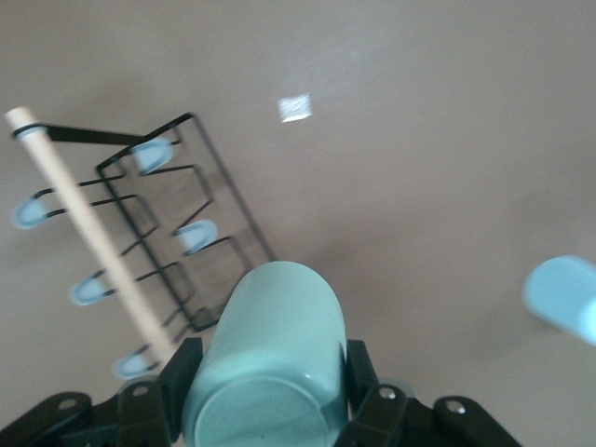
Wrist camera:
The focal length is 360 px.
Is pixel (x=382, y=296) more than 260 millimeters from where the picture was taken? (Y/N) Y
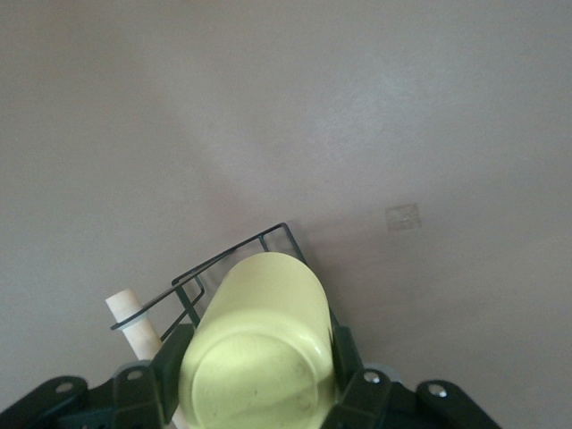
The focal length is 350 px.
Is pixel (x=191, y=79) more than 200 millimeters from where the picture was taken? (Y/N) Y
